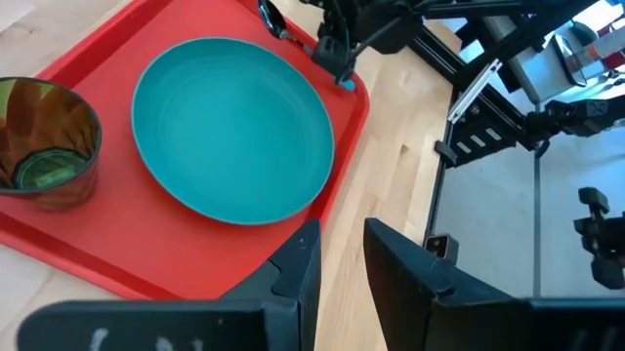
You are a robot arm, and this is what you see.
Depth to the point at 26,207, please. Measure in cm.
The point at 26,207 sits about 29.9 centimeters away.
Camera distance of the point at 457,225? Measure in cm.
I'd say 187.6 centimeters.
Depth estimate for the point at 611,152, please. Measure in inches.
About 130.3 inches.
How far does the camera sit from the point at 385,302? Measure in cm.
Close to 8.2 centimeters.
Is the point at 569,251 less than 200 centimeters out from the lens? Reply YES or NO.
NO
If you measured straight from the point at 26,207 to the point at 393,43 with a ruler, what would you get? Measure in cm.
39.5 centimeters
